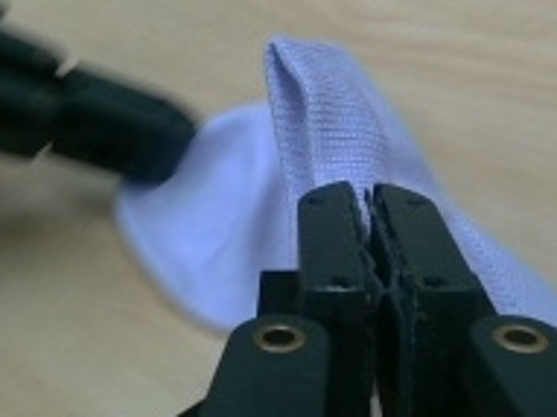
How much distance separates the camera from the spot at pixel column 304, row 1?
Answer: roughly 248 mm
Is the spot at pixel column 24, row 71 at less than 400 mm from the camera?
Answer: yes
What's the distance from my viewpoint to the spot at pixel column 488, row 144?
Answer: roughly 189 mm
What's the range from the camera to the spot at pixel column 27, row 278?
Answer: roughly 195 mm
